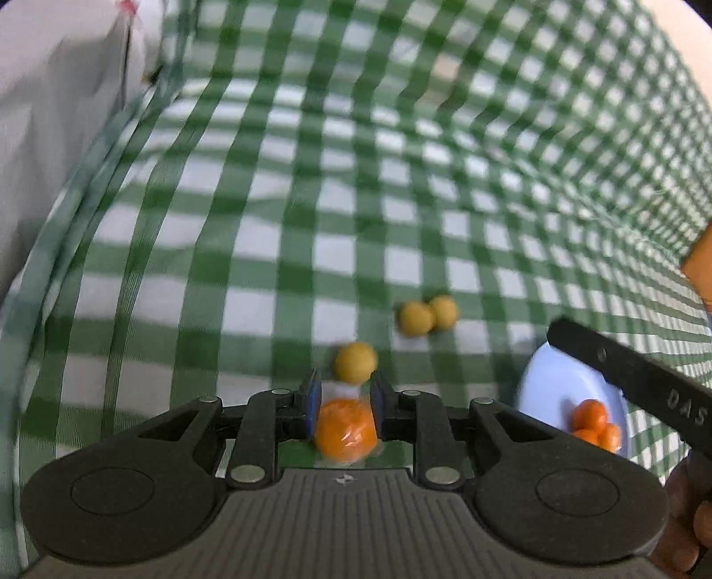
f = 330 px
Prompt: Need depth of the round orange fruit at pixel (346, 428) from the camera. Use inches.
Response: Roughly 7 inches

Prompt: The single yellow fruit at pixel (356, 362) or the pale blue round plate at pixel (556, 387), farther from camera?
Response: The pale blue round plate

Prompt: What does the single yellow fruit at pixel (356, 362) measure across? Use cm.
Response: Roughly 3 centimetres

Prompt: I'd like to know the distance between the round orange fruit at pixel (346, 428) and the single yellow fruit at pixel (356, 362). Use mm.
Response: Roughly 48 millimetres

